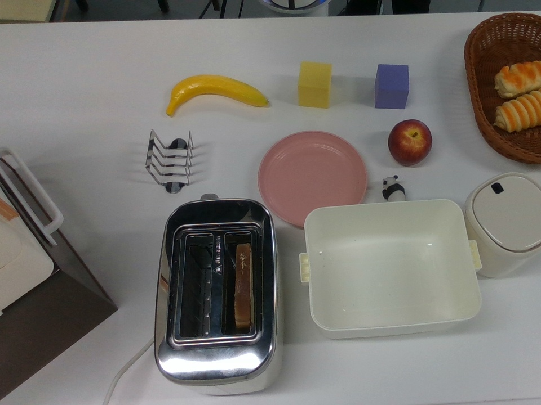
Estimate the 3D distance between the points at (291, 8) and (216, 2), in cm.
9.2
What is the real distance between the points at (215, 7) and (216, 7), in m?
0.001
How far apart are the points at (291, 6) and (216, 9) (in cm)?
9.3
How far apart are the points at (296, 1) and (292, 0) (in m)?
0.009
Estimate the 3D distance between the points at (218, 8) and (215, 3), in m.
0.010
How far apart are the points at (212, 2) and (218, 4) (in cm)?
0.8
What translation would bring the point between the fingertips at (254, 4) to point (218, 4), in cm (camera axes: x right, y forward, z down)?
-4.3, -0.8, 0.3
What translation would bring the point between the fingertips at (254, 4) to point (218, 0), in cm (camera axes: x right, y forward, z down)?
-4.3, -0.7, -0.3
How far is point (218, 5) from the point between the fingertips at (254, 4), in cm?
4.4
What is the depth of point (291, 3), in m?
0.620
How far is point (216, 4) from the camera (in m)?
0.617
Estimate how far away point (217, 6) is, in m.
0.620
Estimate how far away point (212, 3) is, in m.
0.621
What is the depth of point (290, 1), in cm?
61.8
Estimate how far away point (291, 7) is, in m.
0.626
